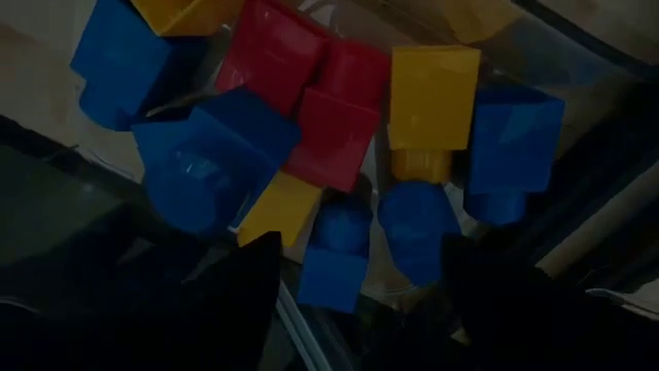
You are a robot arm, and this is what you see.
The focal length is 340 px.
| offset to the small blue block at column 335, row 266, gripper frame | 1 centimetre left, 4 centimetres down, 5 centimetres forward |
